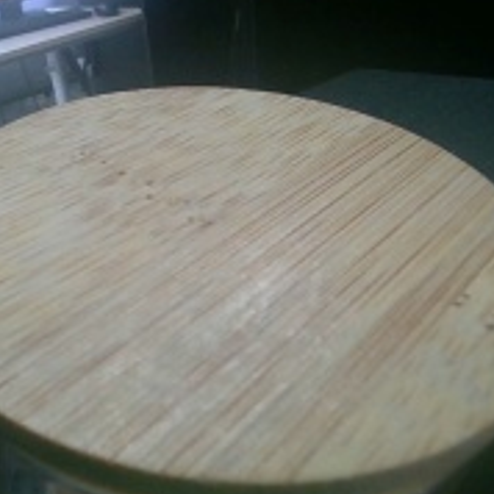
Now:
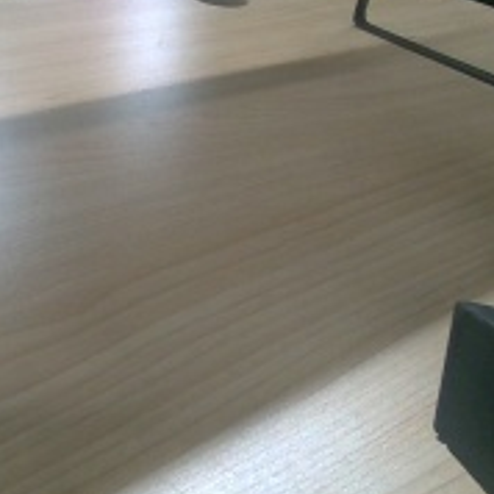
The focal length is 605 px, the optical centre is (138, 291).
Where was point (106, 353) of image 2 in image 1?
out of view
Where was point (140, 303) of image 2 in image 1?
out of view
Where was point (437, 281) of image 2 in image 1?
out of view
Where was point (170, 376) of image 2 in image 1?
out of view
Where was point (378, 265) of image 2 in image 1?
out of view
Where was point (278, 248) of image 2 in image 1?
out of view
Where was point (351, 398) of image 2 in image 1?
out of view
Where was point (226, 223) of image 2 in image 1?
out of view
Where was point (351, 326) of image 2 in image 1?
out of view
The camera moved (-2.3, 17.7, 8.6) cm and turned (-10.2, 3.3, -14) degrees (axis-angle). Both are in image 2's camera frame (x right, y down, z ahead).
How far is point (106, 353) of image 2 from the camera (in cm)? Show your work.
Match in image 1: out of view, so can't triangulate
Estimated depth ≈ 20.7 cm
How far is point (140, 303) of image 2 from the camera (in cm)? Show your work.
Match in image 1: out of view, so can't triangulate
Estimated depth ≈ 22.7 cm
